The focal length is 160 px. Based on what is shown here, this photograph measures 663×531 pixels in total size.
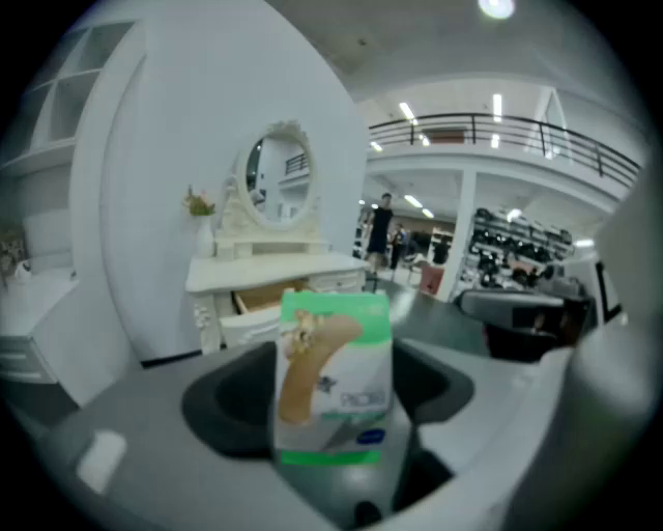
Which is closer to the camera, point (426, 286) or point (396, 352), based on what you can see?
point (396, 352)

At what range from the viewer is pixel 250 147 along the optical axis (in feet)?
2.21

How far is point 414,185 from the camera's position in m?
3.73

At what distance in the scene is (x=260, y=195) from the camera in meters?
0.83

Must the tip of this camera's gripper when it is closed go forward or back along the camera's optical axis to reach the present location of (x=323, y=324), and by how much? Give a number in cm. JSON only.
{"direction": "back", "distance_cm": 2.6}

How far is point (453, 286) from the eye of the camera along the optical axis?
2205 mm

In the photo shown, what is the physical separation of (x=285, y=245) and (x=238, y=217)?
32.3 cm

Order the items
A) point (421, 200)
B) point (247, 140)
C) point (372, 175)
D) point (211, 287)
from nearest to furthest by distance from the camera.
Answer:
point (211, 287)
point (247, 140)
point (372, 175)
point (421, 200)

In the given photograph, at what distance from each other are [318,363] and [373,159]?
4248mm

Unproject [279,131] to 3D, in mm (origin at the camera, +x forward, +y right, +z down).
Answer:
(724, -306, -802)

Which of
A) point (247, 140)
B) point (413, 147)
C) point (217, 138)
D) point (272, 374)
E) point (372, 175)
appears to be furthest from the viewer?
point (372, 175)

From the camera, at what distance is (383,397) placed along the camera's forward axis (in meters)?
0.07

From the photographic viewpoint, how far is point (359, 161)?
1308 mm

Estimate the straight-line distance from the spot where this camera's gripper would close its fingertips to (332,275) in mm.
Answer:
708

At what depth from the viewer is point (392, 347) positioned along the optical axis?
0.254ft

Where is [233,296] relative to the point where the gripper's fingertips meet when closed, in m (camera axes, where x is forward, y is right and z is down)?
(0.419, -0.376, 0.057)

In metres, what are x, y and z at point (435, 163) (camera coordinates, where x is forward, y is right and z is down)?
(2.228, 1.912, -1.896)

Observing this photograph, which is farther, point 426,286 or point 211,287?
point 426,286

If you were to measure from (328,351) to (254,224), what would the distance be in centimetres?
92.2

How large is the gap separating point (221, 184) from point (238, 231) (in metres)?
0.27

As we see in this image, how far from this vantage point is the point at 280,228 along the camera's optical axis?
946mm

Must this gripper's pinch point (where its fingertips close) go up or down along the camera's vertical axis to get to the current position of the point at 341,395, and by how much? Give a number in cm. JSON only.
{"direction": "down", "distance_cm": 1.9}

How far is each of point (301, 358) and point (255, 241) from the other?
2.692 ft

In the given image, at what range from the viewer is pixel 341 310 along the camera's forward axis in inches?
3.46

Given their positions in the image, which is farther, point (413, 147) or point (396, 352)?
point (413, 147)

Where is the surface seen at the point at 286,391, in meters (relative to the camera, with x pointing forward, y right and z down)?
(0.072, -0.025, 0.070)

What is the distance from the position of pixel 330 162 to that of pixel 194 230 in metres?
1.03
